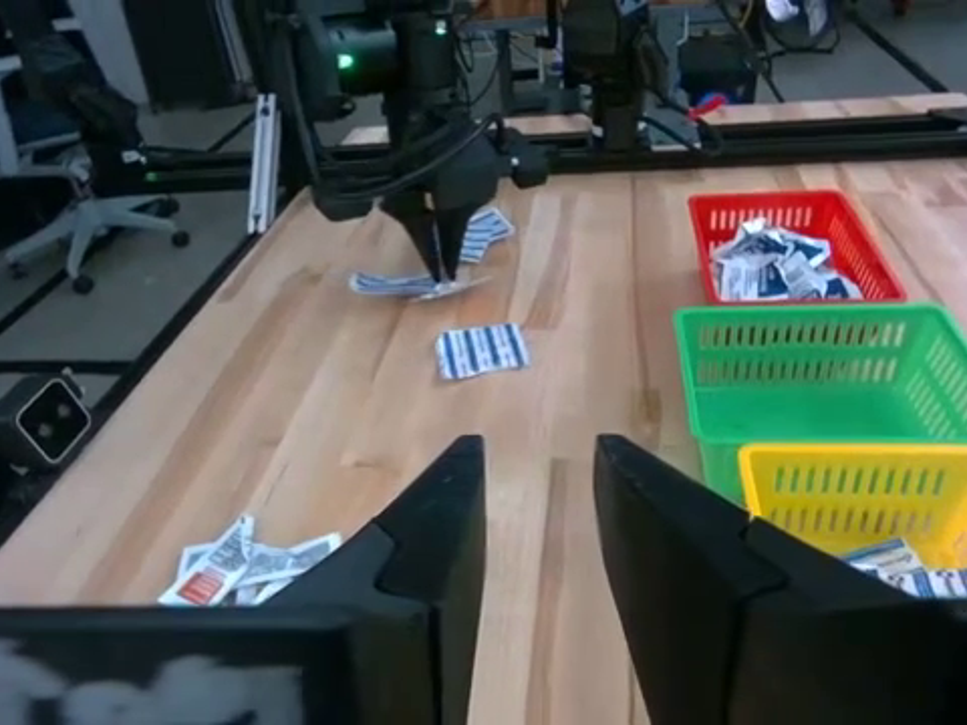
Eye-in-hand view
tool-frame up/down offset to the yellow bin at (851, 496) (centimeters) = down 11.5
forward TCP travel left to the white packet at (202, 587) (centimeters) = 17.9
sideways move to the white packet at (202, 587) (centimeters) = left 16.2
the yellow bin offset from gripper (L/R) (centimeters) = right 16.0
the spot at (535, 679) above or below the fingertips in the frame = below
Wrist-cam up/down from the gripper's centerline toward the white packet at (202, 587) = down
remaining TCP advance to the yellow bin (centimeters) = 17.2
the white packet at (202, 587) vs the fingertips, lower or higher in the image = lower
